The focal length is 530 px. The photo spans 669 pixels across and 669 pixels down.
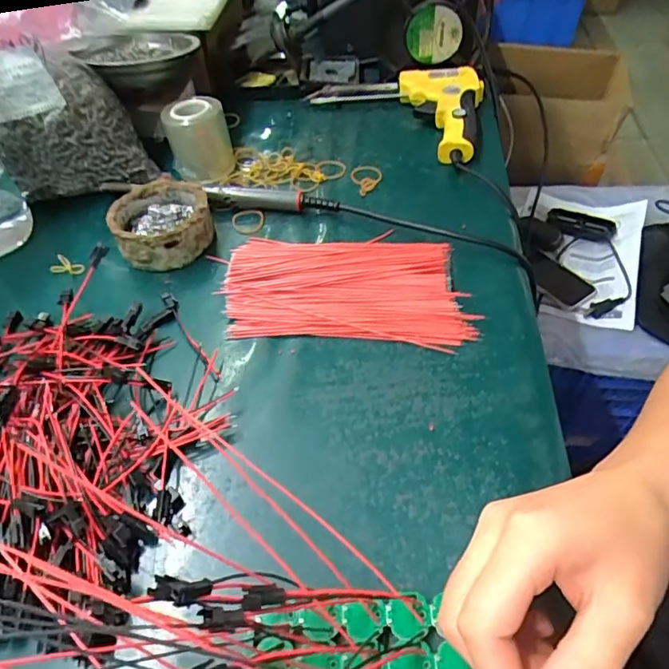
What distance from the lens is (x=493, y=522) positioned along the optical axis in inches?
8.97

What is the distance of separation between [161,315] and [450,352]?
0.226 m

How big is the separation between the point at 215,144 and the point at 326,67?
0.214 meters

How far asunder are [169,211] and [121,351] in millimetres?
138

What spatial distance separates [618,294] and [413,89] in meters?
0.505

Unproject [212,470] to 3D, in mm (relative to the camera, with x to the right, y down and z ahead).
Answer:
(-77, 86, 334)

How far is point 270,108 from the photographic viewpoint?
65.6cm

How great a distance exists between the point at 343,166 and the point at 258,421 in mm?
316

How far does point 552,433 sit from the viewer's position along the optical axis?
335 mm

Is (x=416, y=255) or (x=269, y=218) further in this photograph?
(x=269, y=218)

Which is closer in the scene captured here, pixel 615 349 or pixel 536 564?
pixel 536 564

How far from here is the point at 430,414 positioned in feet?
1.154

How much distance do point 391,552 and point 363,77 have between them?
560 mm

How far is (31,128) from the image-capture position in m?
0.469

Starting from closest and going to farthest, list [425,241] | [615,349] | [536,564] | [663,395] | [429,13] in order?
[536,564]
[663,395]
[425,241]
[429,13]
[615,349]

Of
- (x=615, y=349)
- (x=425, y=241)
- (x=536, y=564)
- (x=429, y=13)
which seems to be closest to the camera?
(x=536, y=564)

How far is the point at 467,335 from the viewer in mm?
390

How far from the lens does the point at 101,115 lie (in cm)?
49.3

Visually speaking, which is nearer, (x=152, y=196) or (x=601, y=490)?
(x=601, y=490)

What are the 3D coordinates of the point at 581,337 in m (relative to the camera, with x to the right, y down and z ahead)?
(0.393, 0.004, 0.843)

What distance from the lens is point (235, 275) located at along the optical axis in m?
0.429

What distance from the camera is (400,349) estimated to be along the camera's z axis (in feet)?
1.280

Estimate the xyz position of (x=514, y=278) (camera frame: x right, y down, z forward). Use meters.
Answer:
(0.145, -0.045, 0.428)
